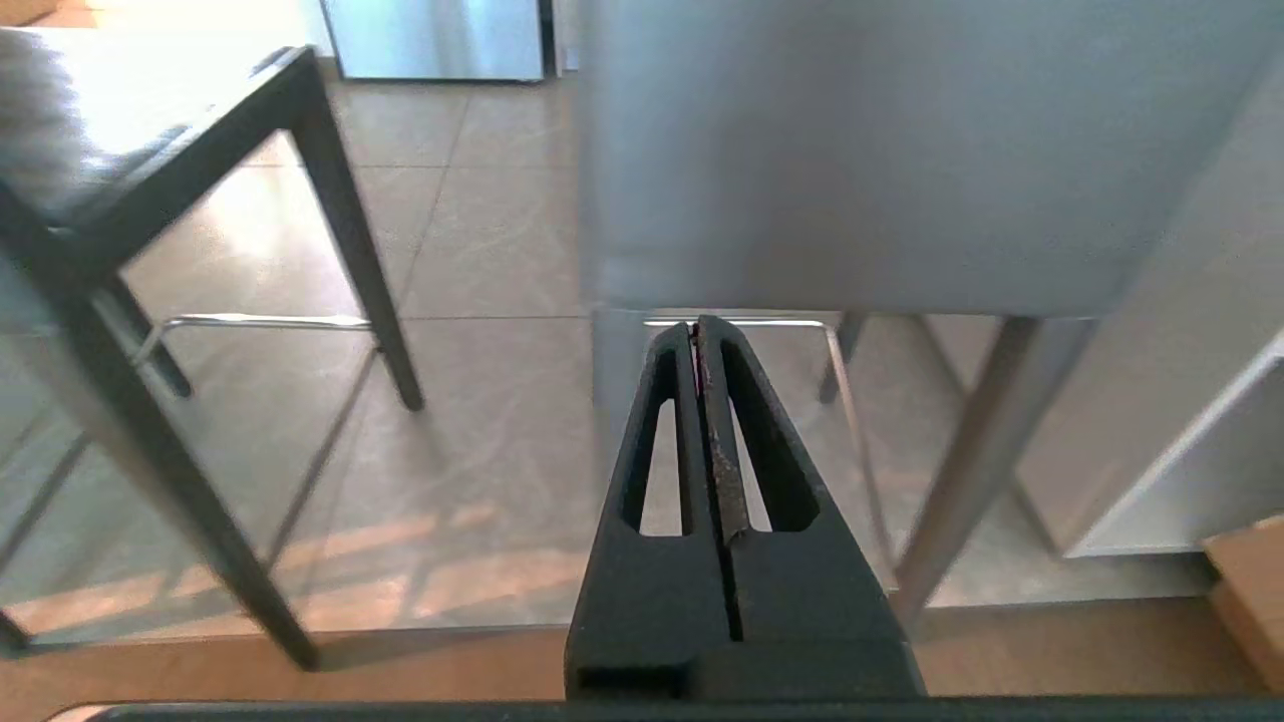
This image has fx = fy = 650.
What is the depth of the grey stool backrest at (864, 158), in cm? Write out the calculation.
Actual size: about 37.3 cm
Endpoints: (581, 158), (1206, 158)
Apparent size = 1206 - 581 = 625 px
Depth = focal length * actual size / apparent size = 650 * 37.3 / 625 = 38.8 cm
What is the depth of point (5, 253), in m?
0.381
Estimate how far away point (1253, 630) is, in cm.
84.5
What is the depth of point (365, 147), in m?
1.767
